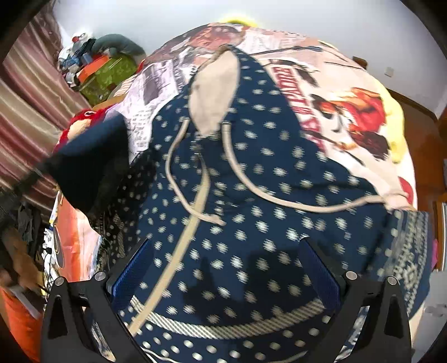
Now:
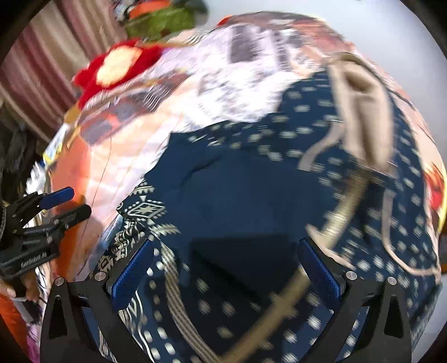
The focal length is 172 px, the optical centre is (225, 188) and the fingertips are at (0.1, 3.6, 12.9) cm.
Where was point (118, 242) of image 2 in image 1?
[101, 252]
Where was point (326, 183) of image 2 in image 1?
[186, 166]
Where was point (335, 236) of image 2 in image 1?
[202, 201]
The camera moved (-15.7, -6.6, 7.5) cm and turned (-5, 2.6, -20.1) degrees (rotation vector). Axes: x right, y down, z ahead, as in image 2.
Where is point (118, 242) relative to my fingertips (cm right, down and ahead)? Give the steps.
Same point in image 1: (101, 252)
Lens distortion: too large to triangulate
Estimated depth: about 20.2 cm
Right of the camera: about -15.2 cm
Down from the camera: about 7.7 cm
Offset = (right, down, depth) - fingertips = (-15.2, 7.7, 20.2) - (0.1, 3.6, 12.9) = (-15.3, 4.1, 7.3) cm
Between the fingers? no
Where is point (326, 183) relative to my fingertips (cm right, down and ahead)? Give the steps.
Same point in image 1: (186, 166)
Lens distortion: too large to triangulate
Estimated depth: about 16.1 cm
Right of the camera: about 10.8 cm
Down from the camera: about -0.5 cm
Offset = (right, down, depth) - fingertips = (10.8, -0.5, 16.1) - (0.1, 3.6, 12.9) = (10.7, -4.1, 3.2) cm
Between the fingers? no
